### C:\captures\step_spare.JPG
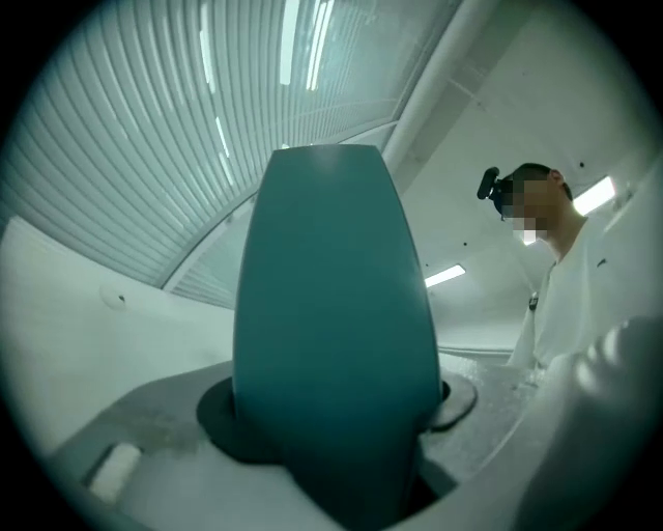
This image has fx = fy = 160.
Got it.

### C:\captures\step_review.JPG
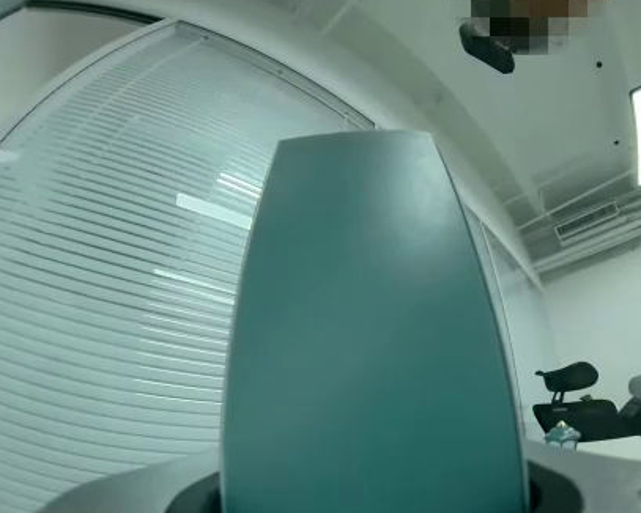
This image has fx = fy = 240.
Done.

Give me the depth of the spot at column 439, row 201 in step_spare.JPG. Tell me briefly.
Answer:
The depth is 1.99 metres.
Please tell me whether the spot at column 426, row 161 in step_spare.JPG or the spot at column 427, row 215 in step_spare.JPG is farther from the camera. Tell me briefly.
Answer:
The spot at column 427, row 215 in step_spare.JPG is farther.
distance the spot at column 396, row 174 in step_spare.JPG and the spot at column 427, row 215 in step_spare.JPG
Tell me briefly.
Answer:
They're about 0.84 metres apart.
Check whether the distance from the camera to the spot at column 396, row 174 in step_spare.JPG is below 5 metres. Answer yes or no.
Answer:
Yes.
